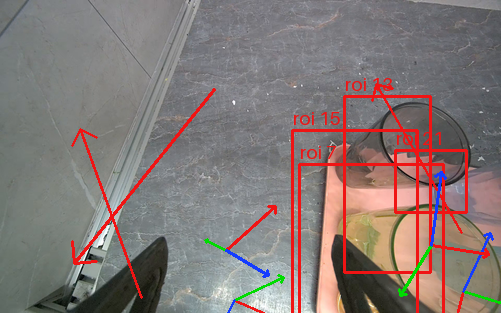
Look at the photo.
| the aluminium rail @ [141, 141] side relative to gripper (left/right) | Left |
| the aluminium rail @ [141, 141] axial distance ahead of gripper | 25.9 centimetres |
